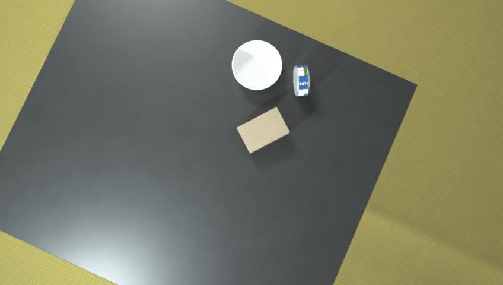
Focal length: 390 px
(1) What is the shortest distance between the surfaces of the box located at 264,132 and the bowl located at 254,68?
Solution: roughly 2.4 inches
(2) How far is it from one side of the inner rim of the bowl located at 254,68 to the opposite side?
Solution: roughly 5.3 inches
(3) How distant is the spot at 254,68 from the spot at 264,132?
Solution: roughly 7.8 inches
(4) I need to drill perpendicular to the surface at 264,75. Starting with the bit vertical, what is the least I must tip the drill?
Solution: roughly 1°
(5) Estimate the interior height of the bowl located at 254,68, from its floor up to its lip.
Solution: roughly 1.6 inches
